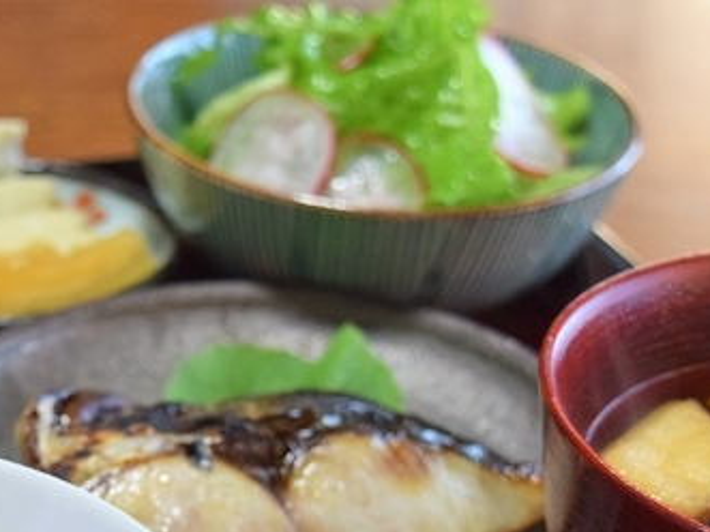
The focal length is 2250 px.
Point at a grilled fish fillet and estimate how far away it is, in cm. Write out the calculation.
Position in the image: (286, 481)
Endpoints: (20, 447), (539, 515)
Apparent size = sqrt((539 - 20)^2 + (515 - 447)^2) = 523 px
Physical size ≈ 9.5 cm
Depth = focal length * physical size / apparent size = 2250 * 9.5 / 523 = 40.9 cm
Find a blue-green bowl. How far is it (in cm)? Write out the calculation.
Position in the image: (367, 234)
Endpoints: (144, 166), (590, 226)
Apparent size = sqrt((590 - 144)^2 + (226 - 166)^2) = 450 px
Physical size ≈ 9.7 cm
Depth = focal length * physical size / apparent size = 2250 * 9.7 / 450 = 48.5 cm
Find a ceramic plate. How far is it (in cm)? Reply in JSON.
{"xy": [297, 322], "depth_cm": 48.1}
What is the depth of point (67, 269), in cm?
49.0
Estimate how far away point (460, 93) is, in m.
0.52
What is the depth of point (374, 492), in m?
0.41
